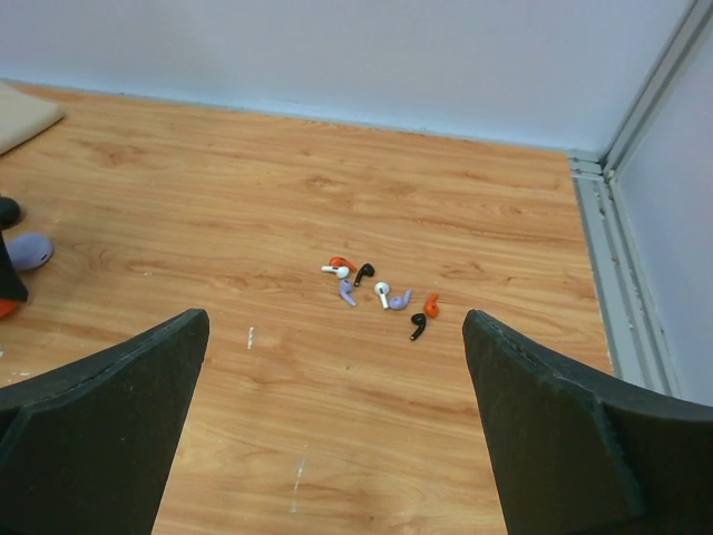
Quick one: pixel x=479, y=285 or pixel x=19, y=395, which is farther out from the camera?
pixel x=479, y=285
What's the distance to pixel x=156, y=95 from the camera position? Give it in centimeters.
77.1 centimeters
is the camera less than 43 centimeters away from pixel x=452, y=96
no
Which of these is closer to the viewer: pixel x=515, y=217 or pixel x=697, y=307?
pixel x=697, y=307
